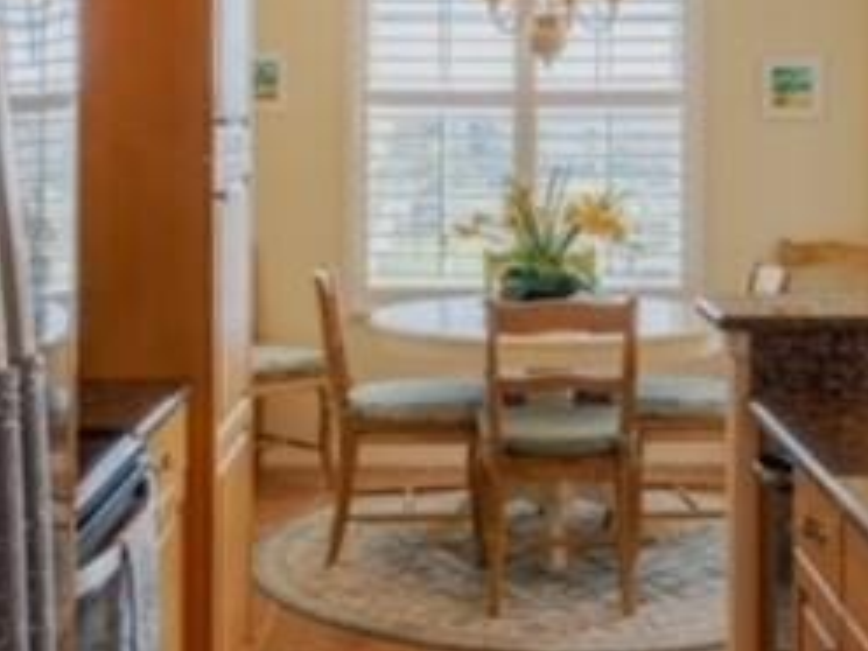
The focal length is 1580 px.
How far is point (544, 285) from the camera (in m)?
5.26
